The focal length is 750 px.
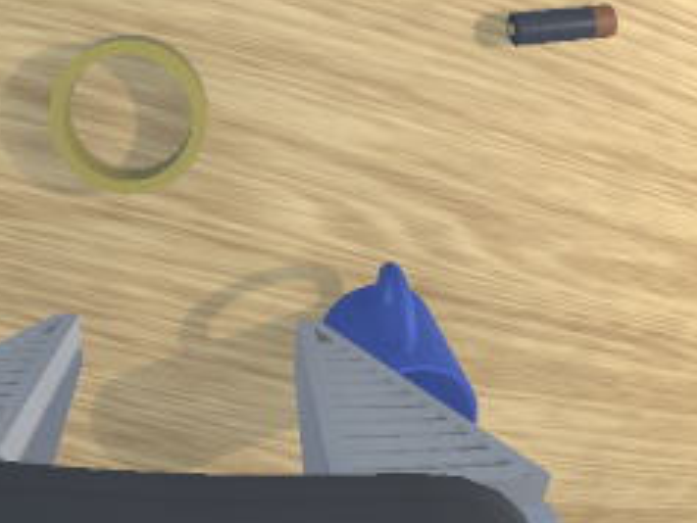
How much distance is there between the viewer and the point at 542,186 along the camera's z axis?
0.501 m

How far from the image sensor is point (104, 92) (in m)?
0.425

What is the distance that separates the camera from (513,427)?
0.582 meters

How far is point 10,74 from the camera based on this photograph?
41.0cm

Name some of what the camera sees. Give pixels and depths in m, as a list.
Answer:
- battery [560, 24]: 0.436 m

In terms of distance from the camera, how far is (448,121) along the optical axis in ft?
1.544
